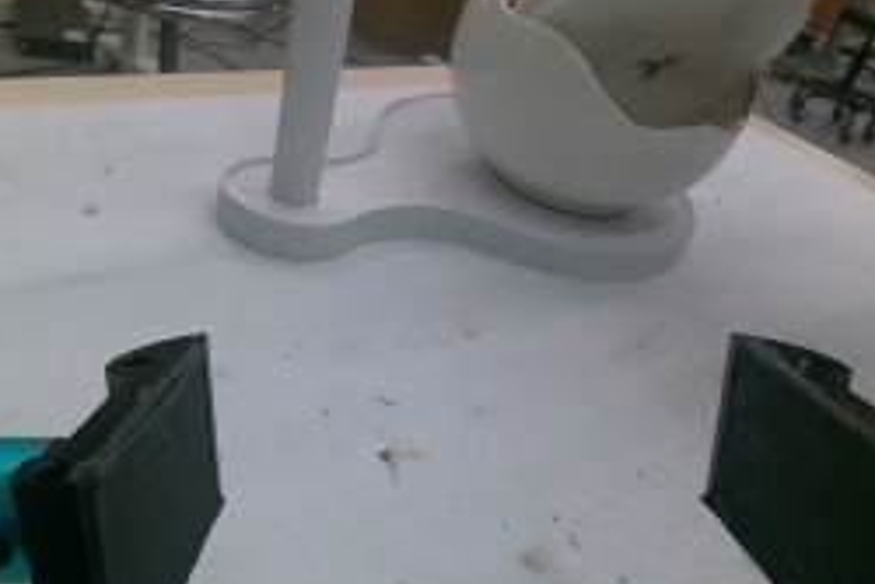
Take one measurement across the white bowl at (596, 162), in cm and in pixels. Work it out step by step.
Actual span ≈ 12.3 cm
Edge pixels: (453, 44), (708, 169)
Span in pixels = √((708 − 453)² + (169 − 44)²) = 284 px
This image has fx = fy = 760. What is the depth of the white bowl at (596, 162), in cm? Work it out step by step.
Depth = focal length × actual span ÷ span in pixels = 760 × 12.3 ÷ 284 = 32.9 cm
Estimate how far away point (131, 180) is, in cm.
31.3
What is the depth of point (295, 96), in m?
0.278
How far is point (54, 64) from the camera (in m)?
1.926
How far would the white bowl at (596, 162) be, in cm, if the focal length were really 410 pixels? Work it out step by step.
Depth = focal length × actual span ÷ span in pixels = 410 × 12.3 ÷ 284 = 17.8 cm
